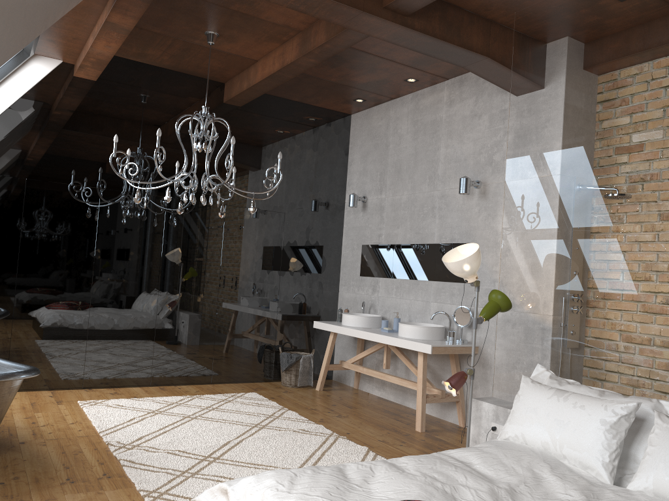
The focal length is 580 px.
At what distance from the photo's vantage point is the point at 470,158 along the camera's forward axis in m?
5.51

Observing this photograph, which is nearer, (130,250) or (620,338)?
(620,338)

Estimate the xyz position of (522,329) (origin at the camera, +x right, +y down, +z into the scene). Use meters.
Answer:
(1.31, 0.55, 4.04)

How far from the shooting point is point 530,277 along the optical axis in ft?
13.2

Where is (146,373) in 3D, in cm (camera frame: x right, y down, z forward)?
(-196, 128, 604)

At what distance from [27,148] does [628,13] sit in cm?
510

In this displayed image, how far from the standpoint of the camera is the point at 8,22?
3055 mm

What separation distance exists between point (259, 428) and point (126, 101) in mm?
3556

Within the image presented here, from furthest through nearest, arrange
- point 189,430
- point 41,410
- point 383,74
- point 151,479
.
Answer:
1. point 383,74
2. point 41,410
3. point 189,430
4. point 151,479

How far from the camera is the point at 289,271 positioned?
272 inches

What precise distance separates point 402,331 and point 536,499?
2.90 metres

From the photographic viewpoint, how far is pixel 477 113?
5477 millimetres

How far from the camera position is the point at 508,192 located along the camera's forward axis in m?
4.26

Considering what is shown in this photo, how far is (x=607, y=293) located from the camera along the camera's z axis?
3.53m

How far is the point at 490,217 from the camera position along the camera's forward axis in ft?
17.1

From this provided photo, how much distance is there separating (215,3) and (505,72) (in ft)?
7.78

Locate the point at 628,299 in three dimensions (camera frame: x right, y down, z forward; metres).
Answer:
(1.73, 0.29, 3.42)

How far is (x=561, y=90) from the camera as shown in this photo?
3.94 meters

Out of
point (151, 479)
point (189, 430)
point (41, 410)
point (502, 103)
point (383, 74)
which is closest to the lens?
point (151, 479)

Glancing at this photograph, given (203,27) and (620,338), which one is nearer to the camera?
(620,338)

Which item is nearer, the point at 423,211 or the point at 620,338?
the point at 620,338

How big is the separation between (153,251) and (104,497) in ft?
10.8

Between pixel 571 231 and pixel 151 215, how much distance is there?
164 inches
